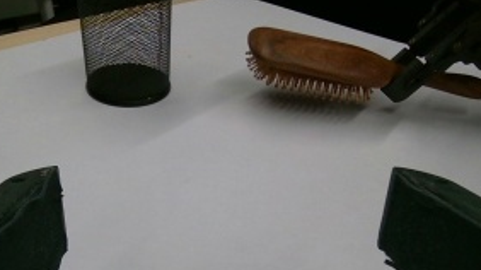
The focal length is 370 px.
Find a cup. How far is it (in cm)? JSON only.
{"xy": [125, 5], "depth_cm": 28.5}
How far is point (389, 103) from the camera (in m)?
0.40
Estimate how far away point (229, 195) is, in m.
0.26
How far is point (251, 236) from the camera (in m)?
0.23
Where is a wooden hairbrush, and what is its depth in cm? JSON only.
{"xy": [328, 69], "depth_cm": 32.8}
